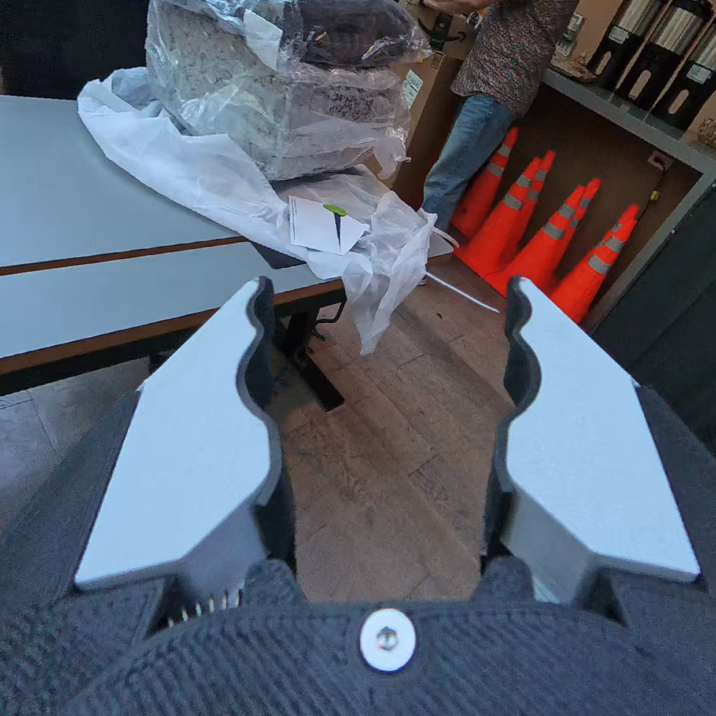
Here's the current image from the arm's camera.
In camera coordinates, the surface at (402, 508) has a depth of 1.514 m.
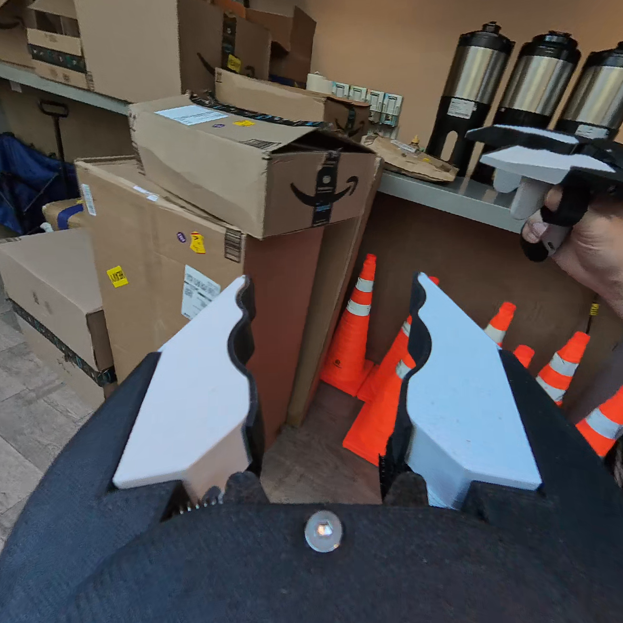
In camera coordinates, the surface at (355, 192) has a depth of 0.795 m.
